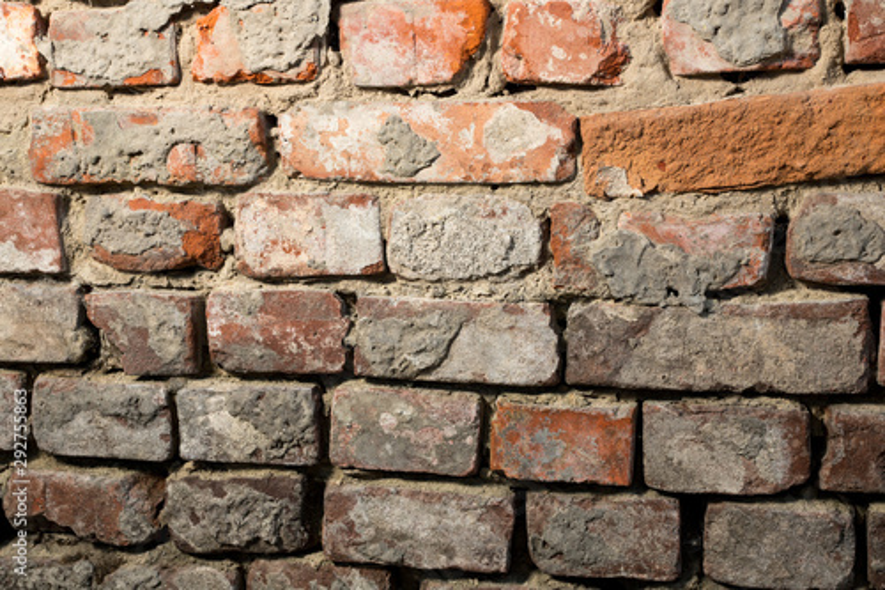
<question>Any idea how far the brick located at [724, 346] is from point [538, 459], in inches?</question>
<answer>7.3</answer>
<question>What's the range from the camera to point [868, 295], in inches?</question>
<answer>34.7</answer>
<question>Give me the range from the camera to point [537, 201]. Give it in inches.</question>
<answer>35.7</answer>
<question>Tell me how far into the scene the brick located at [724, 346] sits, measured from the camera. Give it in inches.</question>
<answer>34.9</answer>
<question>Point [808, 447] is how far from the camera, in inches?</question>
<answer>34.9</answer>
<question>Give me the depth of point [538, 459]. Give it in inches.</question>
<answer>36.4</answer>
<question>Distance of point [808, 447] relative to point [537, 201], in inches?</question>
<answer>12.0</answer>
